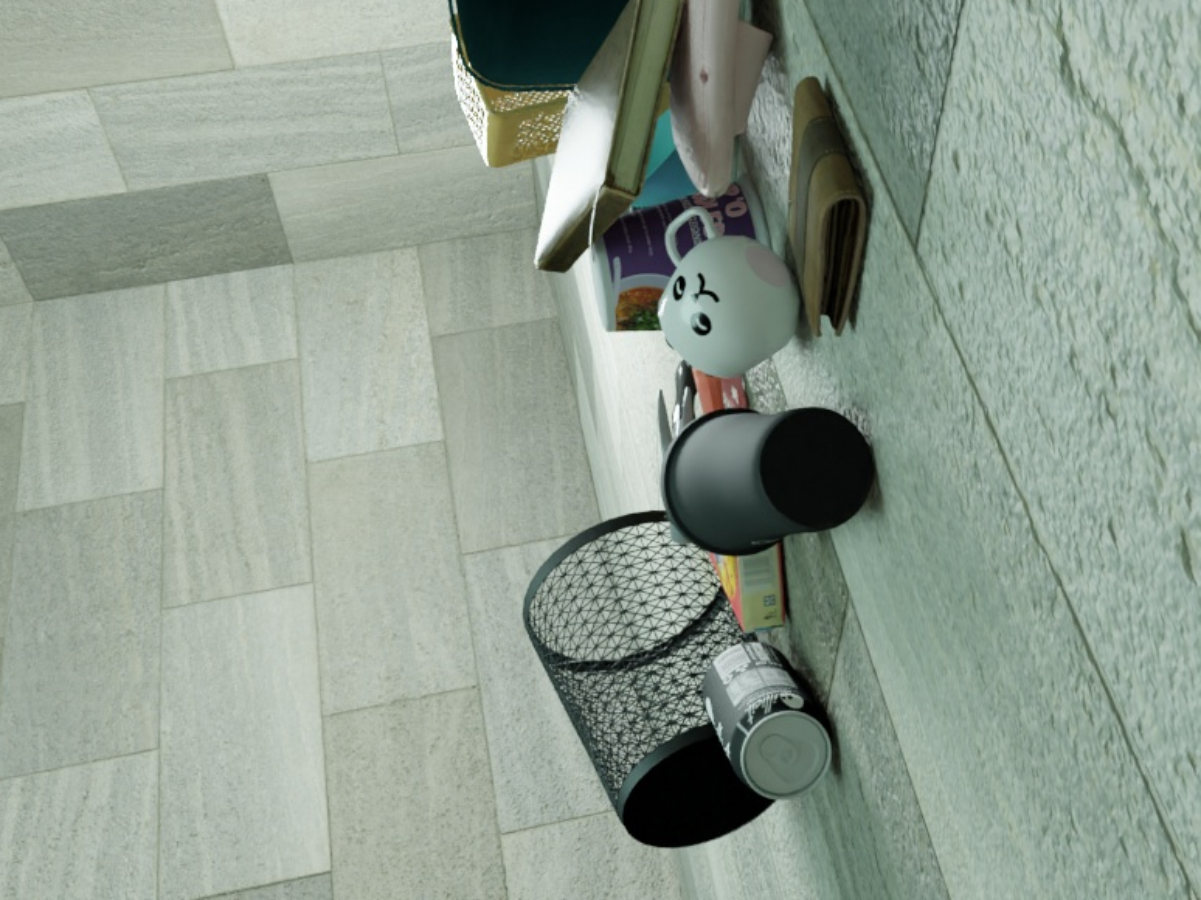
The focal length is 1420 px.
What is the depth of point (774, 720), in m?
1.095
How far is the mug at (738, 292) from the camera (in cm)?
96.1
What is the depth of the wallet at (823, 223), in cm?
82.0
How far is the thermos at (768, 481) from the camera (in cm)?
93.1
